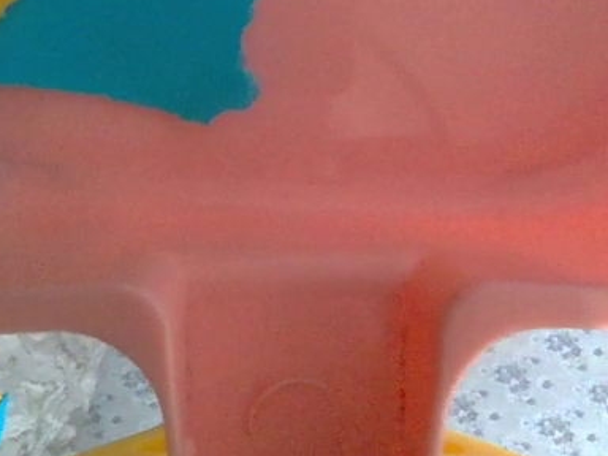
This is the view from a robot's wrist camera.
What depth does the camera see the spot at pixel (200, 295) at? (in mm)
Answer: 58 millimeters from the camera.
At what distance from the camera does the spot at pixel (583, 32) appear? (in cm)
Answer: Looks like 8.5 centimeters.
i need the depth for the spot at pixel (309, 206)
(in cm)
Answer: The spot at pixel (309, 206) sits about 7.9 centimeters away.
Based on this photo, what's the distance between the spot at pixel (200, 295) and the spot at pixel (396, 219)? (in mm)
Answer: It comes to 27 millimeters.
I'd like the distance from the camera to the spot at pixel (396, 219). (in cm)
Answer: Maybe 7.5 centimeters.
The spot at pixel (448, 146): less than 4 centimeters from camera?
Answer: no
